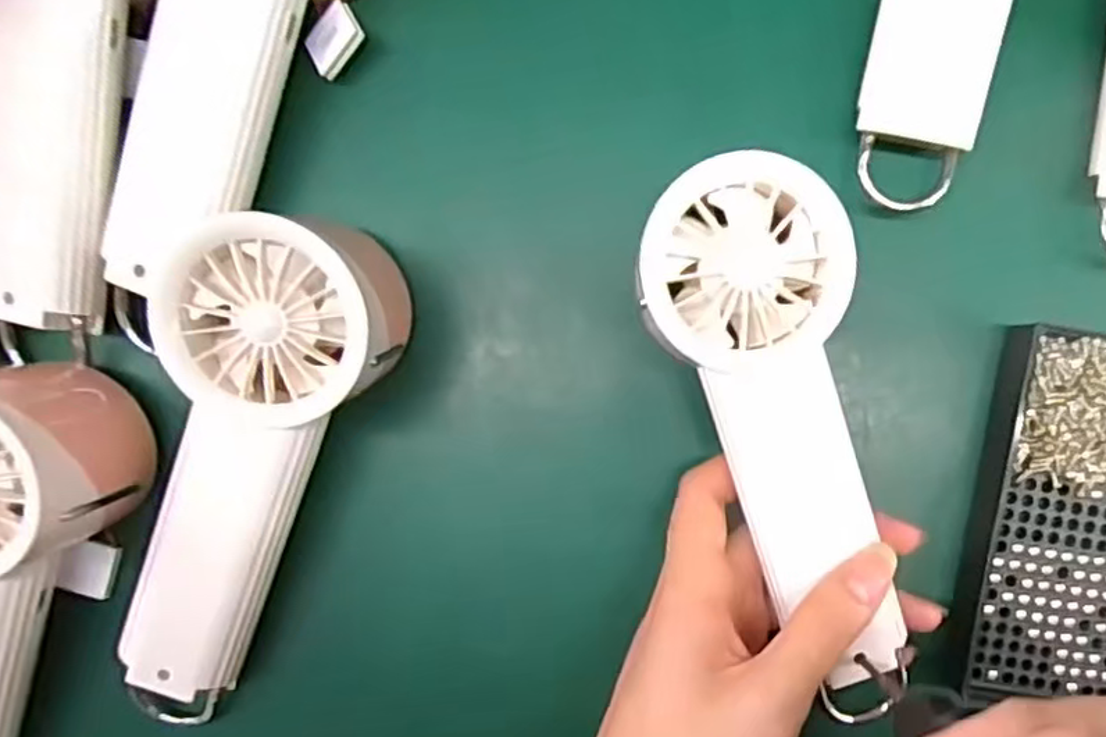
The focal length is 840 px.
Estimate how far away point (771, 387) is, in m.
0.256
